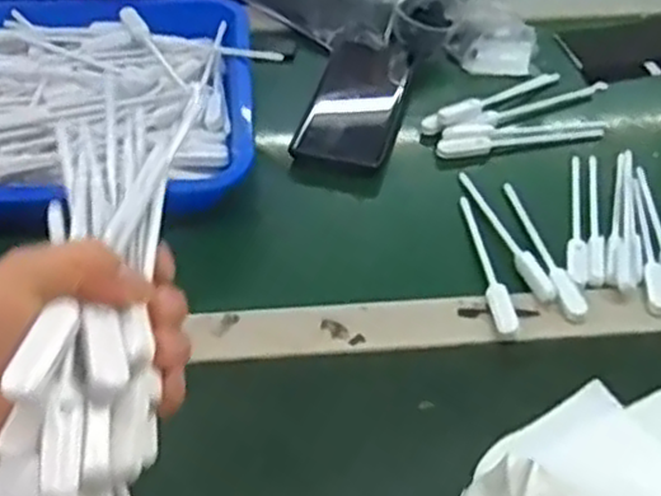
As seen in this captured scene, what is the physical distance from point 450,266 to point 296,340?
13.2 centimetres

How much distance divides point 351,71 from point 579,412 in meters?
0.383

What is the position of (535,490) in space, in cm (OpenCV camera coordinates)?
(10.1, 11.9, 39.7)

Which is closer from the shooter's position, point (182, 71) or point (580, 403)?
point (580, 403)

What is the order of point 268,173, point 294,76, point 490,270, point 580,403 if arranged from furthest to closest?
point 294,76 > point 268,173 > point 490,270 > point 580,403

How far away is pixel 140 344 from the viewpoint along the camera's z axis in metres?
0.317

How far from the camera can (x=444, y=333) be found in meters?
0.542

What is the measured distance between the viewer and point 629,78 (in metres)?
0.764

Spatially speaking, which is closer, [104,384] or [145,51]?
[104,384]

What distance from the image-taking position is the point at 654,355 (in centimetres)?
53.0

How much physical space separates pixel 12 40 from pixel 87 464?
1.715 ft

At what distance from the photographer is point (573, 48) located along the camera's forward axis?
31.42 inches

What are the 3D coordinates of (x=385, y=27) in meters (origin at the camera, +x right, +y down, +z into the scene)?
(0.050, -0.201, 0.768)

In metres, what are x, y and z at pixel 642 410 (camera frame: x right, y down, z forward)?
(0.190, 0.099, 0.498)

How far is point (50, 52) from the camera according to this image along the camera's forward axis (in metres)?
0.729

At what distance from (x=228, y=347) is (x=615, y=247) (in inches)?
11.28

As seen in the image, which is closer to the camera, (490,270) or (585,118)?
(490,270)

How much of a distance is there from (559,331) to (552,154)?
0.628 ft

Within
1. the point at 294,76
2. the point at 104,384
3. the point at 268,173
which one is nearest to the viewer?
the point at 104,384

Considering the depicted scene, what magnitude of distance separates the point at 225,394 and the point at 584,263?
269 mm

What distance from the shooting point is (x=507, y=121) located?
700 millimetres

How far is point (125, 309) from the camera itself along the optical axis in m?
0.326

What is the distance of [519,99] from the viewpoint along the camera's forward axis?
727 mm
